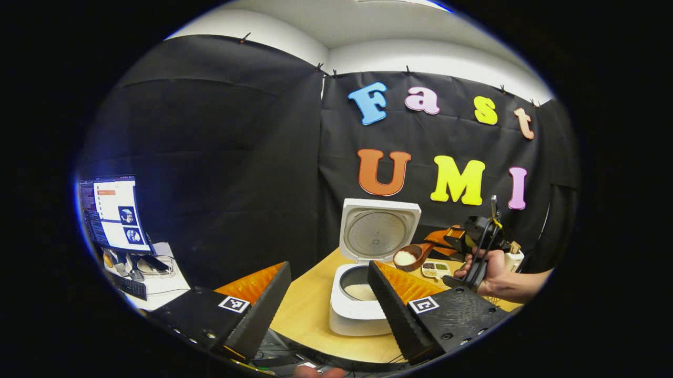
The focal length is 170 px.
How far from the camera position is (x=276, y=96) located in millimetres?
716

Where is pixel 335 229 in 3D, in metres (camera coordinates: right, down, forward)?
(0.003, 0.281, 1.051)

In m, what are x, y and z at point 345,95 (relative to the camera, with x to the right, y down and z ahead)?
(0.066, -0.721, 0.954)

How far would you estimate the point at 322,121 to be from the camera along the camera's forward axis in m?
1.00

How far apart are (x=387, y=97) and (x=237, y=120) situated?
33.55 inches

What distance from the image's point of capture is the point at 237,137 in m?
0.62

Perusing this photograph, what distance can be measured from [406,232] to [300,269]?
33.49 inches

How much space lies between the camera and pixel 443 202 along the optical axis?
2.598ft

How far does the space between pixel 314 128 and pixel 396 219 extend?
2.646 ft

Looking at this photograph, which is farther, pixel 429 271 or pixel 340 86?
pixel 340 86

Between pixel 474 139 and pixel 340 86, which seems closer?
pixel 474 139

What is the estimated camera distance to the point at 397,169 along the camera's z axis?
88.8 centimetres

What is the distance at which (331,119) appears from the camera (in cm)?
98.8

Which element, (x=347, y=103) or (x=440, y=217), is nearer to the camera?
(x=440, y=217)

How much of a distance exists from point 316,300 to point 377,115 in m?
1.07

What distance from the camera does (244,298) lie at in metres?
0.07

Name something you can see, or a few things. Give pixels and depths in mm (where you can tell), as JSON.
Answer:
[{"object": "wooden spoon", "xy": [407, 257]}, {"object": "monitor", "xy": [113, 212]}, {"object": "white holder", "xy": [514, 258]}, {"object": "white rice cooker", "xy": [357, 315], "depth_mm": 229}]

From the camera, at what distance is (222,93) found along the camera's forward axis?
0.48 metres
